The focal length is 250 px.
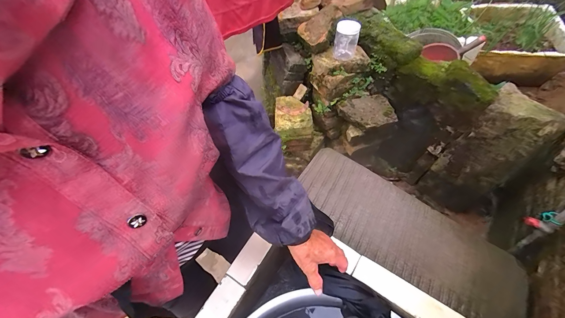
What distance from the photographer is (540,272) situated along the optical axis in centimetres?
74.9

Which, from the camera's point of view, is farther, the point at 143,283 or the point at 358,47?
the point at 358,47

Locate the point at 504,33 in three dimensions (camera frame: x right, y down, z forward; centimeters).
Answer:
(150.5, -84.9, 172.5)

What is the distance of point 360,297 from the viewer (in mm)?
498

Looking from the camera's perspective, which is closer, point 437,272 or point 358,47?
point 437,272

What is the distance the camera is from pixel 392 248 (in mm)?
658

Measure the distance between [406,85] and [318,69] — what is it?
360 millimetres

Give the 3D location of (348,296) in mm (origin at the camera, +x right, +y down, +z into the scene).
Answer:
(130, 271, 502)

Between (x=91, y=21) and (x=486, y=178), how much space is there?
127.5cm

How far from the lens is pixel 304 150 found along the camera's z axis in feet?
3.755

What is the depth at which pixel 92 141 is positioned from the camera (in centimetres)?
15.6

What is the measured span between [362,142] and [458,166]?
1.321 feet

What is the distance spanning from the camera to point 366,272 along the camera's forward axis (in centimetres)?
54.8

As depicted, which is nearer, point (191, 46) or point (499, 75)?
point (191, 46)

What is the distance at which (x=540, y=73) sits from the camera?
153.2cm

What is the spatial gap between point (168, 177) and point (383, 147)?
4.144 ft

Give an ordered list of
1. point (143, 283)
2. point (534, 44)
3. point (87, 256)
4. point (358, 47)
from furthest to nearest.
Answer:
point (534, 44)
point (358, 47)
point (143, 283)
point (87, 256)

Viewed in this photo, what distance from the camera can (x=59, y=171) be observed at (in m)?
0.153

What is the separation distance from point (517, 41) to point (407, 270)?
1.859 meters

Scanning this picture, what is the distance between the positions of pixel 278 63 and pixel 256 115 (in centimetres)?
92.7

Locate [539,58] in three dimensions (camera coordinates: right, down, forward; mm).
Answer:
(1462, -573, 1451)

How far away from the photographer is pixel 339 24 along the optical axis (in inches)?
38.91

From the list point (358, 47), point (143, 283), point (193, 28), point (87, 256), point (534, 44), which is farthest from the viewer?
point (534, 44)
